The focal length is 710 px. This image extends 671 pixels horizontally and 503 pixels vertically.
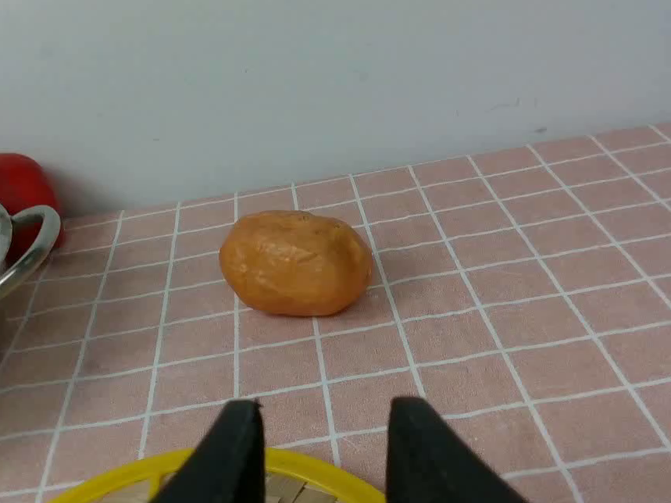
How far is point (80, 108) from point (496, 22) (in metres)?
0.325

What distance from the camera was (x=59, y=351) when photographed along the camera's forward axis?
42.8 cm

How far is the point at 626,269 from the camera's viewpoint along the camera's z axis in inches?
16.66

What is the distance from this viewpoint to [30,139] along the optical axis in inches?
22.09

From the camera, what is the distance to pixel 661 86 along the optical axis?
22.75 inches

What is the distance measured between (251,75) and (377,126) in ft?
0.359

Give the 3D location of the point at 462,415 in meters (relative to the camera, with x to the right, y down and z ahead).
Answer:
(0.060, 0.078, 0.341)

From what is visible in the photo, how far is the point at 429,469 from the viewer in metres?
0.090

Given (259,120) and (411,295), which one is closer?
(411,295)

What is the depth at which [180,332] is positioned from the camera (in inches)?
16.89

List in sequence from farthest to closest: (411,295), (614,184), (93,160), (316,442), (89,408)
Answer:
(93,160)
(614,184)
(411,295)
(89,408)
(316,442)

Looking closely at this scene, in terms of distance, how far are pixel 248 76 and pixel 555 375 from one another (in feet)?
1.070

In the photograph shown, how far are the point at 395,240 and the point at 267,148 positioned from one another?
0.157 meters

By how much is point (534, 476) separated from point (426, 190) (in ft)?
0.906

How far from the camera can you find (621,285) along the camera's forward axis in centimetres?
41.0

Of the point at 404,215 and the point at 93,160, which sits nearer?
the point at 404,215

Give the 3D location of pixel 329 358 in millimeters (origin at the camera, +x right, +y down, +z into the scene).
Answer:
(-3, 59, 388)

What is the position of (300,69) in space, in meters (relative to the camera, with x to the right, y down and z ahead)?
(-0.027, -0.140, 0.548)

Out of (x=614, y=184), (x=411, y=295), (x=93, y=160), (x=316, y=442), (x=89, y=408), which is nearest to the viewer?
(x=316, y=442)

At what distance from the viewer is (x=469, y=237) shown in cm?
47.5

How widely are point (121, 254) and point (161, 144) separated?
10.3 cm

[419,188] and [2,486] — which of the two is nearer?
[2,486]

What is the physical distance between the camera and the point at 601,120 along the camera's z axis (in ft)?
1.932
